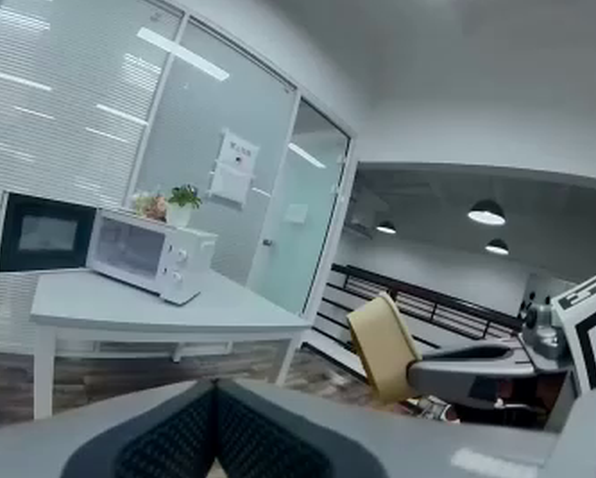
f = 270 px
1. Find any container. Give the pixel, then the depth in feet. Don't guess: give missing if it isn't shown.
[385, 344], 0.8 feet
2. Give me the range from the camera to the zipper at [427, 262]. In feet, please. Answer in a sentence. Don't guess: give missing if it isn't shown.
missing
